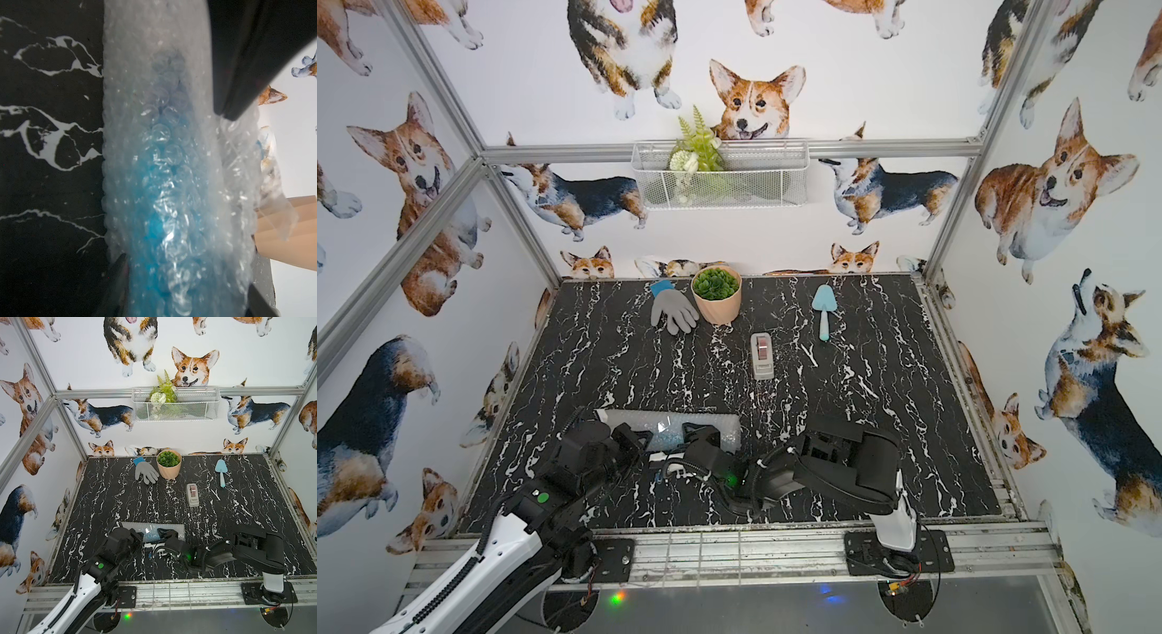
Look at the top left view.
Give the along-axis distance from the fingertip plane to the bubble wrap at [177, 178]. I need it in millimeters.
Approximately 11 millimeters.
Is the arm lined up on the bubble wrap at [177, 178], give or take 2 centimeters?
no
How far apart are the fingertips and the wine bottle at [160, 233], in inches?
It measures 1.1 inches.
